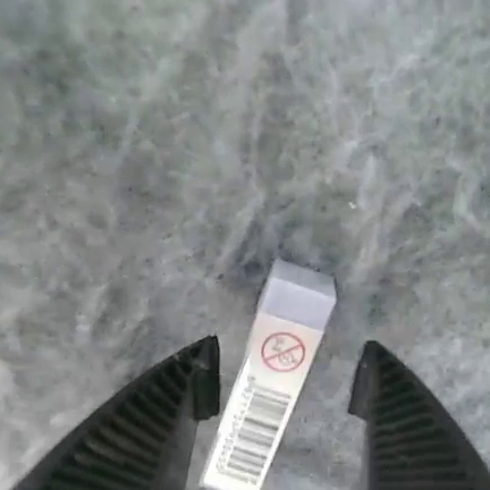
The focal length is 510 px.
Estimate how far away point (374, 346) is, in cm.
12.8
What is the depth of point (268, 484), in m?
0.15
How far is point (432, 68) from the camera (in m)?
0.11
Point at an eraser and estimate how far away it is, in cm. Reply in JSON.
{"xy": [270, 420], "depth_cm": 12.5}
